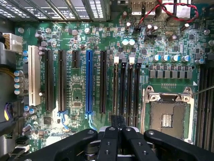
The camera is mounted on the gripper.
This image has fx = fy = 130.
point (28,56) depth value: 18.0 cm
point (7,28) camera depth: 18.6 cm
depth at the square CPU socket at pixel (166,117): 19.3 cm
depth of the motherboard at pixel (80,43): 19.1 cm
camera-to-point (114,106) distance: 19.3 cm
sensor-to-point (77,45) distance: 19.2 cm
point (47,91) depth: 19.0 cm
